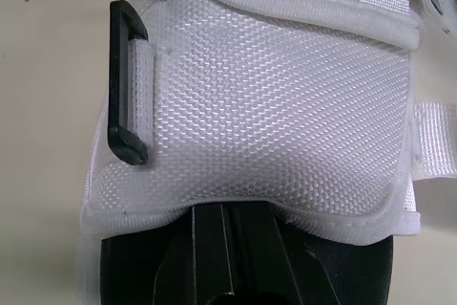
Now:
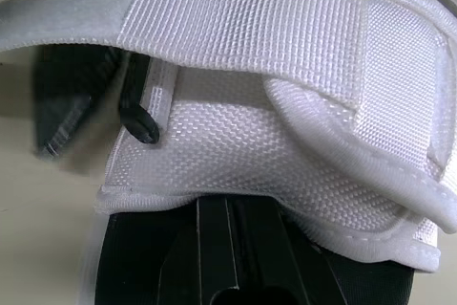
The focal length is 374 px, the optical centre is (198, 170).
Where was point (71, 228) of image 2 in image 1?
[57, 227]
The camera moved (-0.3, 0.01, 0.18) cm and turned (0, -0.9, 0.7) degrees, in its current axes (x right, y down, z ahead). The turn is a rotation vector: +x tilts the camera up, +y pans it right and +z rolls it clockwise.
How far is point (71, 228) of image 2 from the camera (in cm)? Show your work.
In image 1: (57, 227)
Lens distortion: small
With the camera's turn undone = (57, 227) rotated by (0, 0.9, -0.7) degrees = (64, 228)
Disparity in x = 64 - 71 = -7 px, too small to triangulate
Depth by eye: about 12.8 cm
